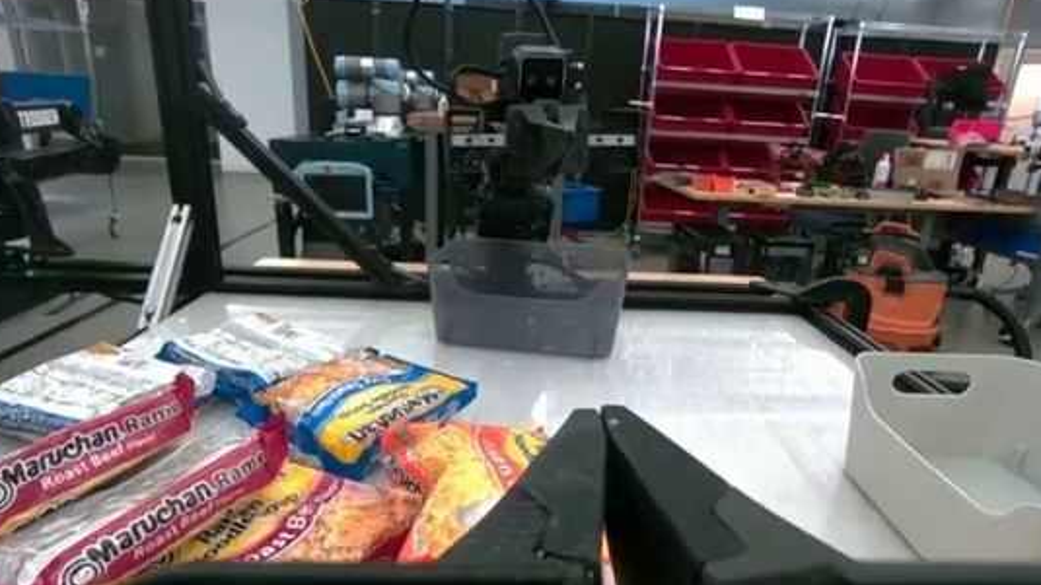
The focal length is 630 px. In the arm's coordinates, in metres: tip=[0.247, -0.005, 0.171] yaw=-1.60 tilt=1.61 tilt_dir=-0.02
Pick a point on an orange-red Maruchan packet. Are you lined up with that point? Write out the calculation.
Orange-red Maruchan packet: at (0, 496)
Going straight down, the gripper lands: below the image
Gap right in the image ≈ -0.229 m
Gap up in the image ≈ 0.124 m
Image right, in the arm's axes = (cos(yaw), sin(yaw)) = (cos(-1.60), sin(-1.60)) = (-0.029, -1.000)
Image up, in the arm's axes = (-sin(yaw), cos(yaw)) = (1.000, -0.029)
Move = gap right × image right + gap up × image up = -0.229 × (-0.029, -1.000) + 0.124 × (1.000, -0.029) = (0.131, 0.225) m
Target = tip + move = (0.247, -0.005) + (0.131, 0.225) = (0.378, 0.220) m
Distance to move = √(0.131² + 0.225²) = 0.260 m
Lined up (within 0.02 m)? 0.260 ≥ 0.02, so no
